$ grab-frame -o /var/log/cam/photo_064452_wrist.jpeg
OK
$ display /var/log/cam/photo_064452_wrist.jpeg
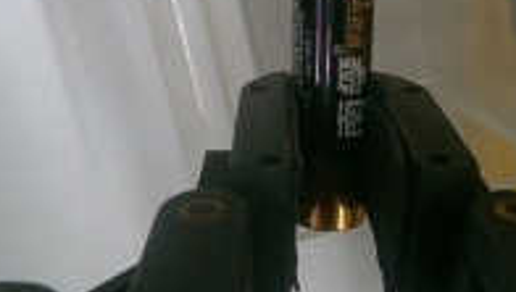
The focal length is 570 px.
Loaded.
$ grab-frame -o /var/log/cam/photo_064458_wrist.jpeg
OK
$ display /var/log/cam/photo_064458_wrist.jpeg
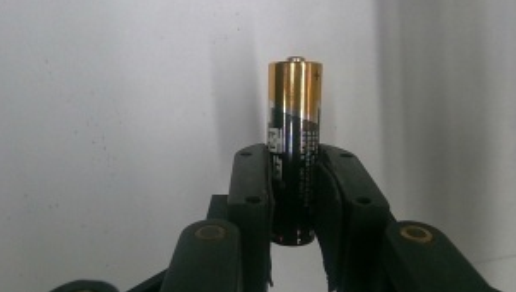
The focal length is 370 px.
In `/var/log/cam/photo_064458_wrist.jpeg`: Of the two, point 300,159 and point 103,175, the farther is point 103,175.
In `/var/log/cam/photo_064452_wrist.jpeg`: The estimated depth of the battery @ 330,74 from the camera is 99mm.
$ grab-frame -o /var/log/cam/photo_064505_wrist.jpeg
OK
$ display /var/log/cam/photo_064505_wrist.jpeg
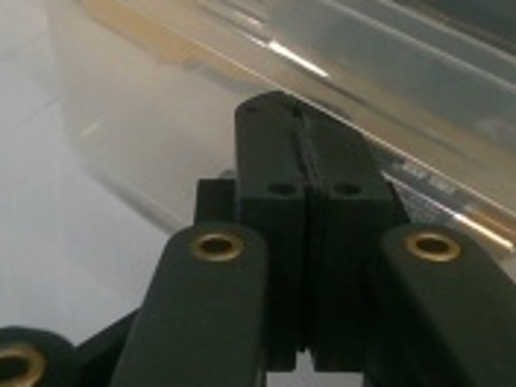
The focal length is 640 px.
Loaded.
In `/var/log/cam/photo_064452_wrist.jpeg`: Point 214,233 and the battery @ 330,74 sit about 42mm from each other.
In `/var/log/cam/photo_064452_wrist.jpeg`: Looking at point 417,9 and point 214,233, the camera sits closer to point 214,233.
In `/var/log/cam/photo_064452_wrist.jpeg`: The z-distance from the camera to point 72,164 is 220mm.
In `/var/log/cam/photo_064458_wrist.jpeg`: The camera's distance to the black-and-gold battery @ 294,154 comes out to 93mm.
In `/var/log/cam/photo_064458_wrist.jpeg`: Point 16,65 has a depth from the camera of 125mm.
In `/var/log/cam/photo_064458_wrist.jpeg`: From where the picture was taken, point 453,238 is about 147mm away.
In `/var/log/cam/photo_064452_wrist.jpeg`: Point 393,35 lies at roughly 217mm from the camera.
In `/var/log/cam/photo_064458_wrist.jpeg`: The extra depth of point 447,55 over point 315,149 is 41mm.
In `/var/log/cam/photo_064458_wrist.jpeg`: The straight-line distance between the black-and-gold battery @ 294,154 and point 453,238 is 95mm.
